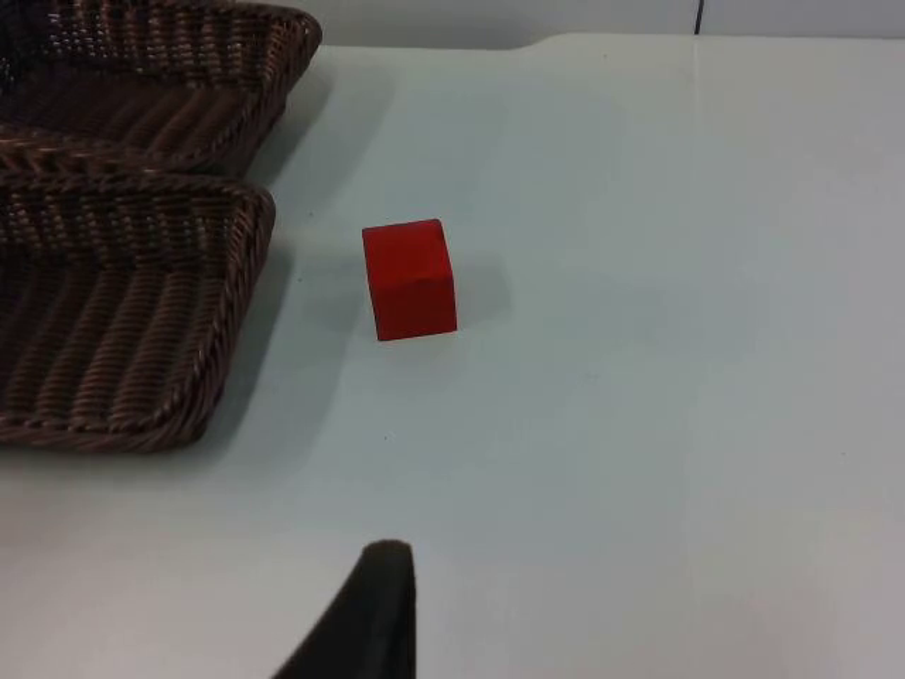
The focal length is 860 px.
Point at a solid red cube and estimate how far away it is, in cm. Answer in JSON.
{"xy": [410, 272], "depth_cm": 48.1}
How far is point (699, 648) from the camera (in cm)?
38.6
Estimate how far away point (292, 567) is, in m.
0.42
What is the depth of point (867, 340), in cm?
49.6
